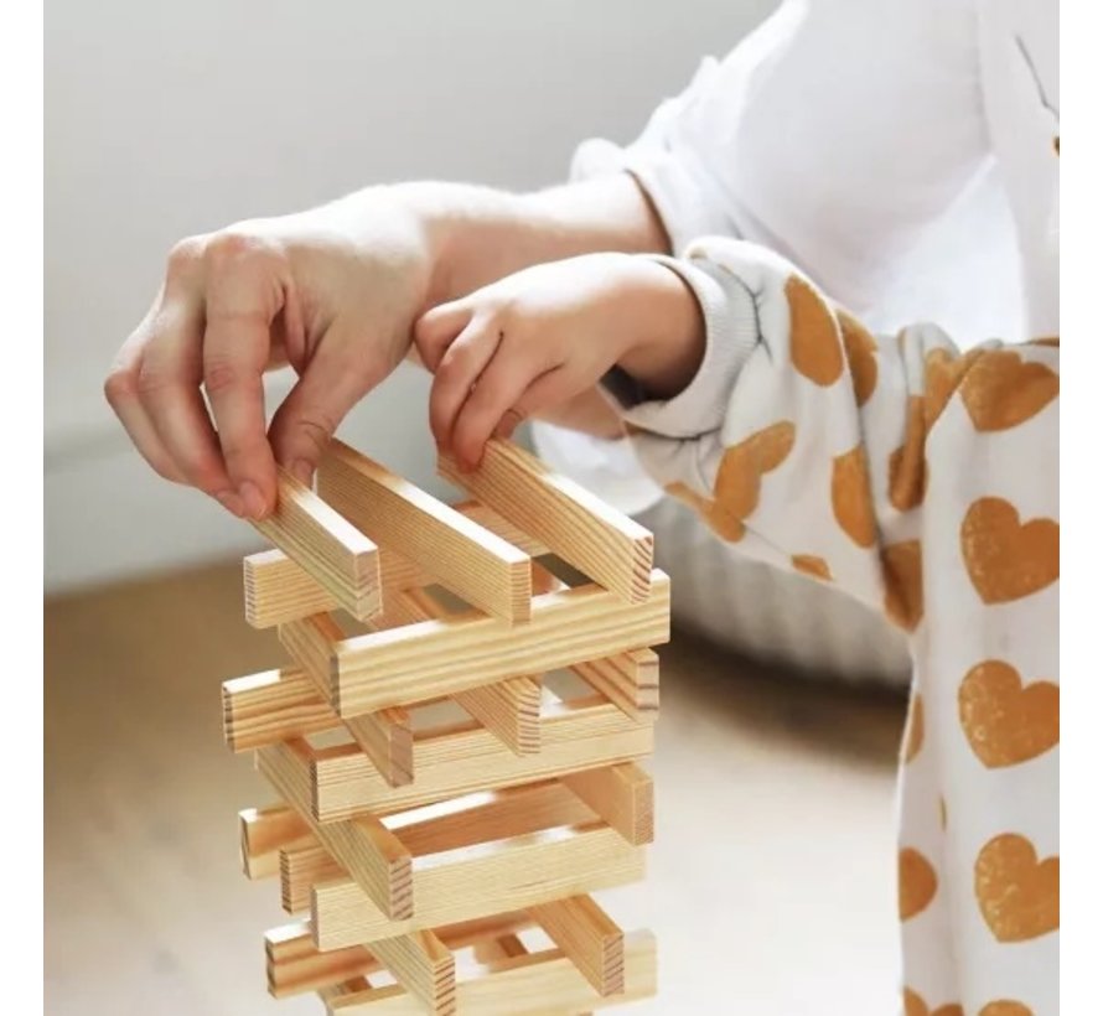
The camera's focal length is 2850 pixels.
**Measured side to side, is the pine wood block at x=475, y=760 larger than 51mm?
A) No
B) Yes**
A

